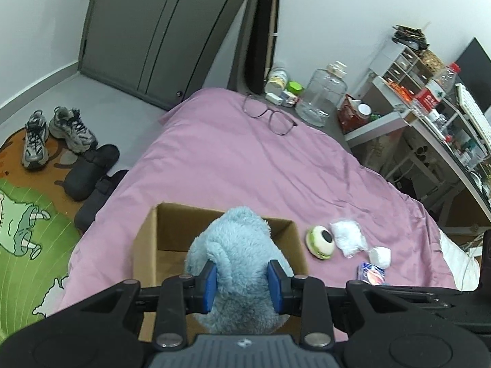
Which direction of camera yaw, left or right, would take the cardboard box seen at (171,226) farther from the middle of the image? Format: JSON
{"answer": "right"}

Would sliding the grey-blue plush toy a little leftward in the image bring it nearer to the round eyeball plush? Format: JSON
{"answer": "no"}

If the round eyeball plush and the grey-blue plush toy were swept rightward together in the camera's view, which of the round eyeball plush or the grey-blue plush toy would be at the back, liable to be bumped from behind? Format: JSON
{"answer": "the grey-blue plush toy"}

Would a stick that only spans the distance from the camera to the round eyeball plush be long enough to touch the grey-blue plush toy from the camera? Format: JSON
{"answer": "yes"}

Would lifting the cardboard box seen at (171,226) straight up in the picture leave it on the right side of the image? Format: JSON
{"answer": "no"}

